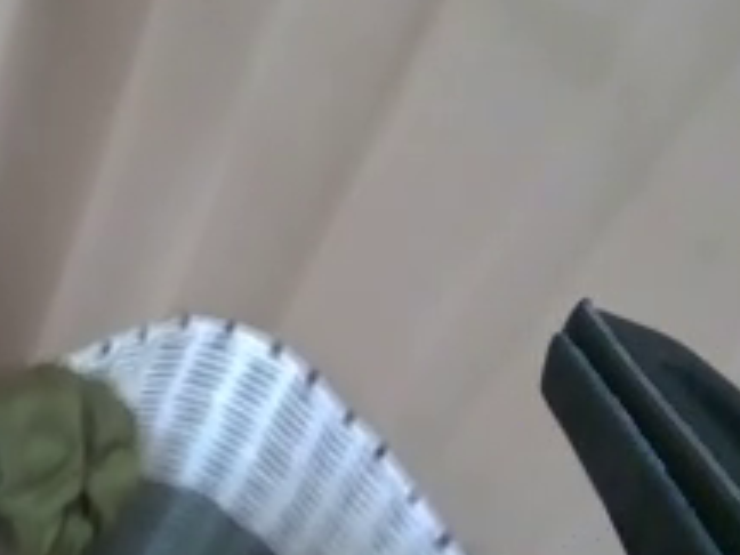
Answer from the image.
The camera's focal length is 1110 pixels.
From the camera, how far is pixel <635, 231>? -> 0.867 m.
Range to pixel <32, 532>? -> 0.569 m.
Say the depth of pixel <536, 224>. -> 0.870 m.
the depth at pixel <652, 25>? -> 0.775 m.
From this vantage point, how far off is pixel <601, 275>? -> 0.875 m.
